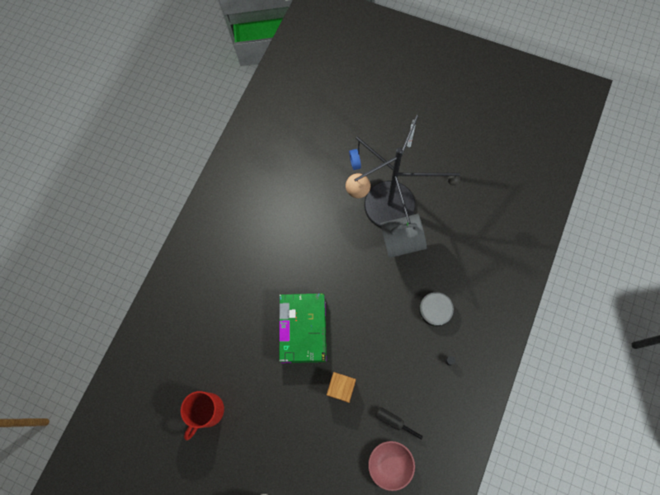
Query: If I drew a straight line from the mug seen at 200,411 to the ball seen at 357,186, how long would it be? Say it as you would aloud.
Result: Sixty-nine centimetres.
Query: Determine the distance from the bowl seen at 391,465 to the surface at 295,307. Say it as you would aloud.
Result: Forty-five centimetres.
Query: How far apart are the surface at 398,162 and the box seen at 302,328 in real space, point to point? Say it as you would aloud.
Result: Forty-eight centimetres.
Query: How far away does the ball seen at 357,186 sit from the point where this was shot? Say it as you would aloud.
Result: One hundred twenty-five centimetres.
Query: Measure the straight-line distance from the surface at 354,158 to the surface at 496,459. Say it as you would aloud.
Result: One hundred twenty-seven centimetres.
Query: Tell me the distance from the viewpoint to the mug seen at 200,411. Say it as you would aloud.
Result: One hundred forty centimetres.
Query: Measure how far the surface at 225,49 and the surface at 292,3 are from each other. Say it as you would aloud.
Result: Eighty-eight centimetres.
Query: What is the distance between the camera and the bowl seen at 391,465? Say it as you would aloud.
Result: One hundred thirty-five centimetres.
